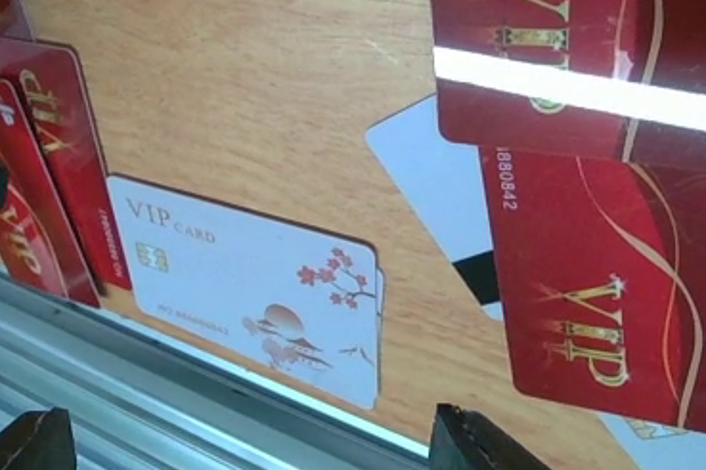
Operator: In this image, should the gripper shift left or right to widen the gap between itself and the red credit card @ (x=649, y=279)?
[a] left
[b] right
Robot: a
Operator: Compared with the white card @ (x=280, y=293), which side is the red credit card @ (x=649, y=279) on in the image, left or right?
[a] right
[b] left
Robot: a
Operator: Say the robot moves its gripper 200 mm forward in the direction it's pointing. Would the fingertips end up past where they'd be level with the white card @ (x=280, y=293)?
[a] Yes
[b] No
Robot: a
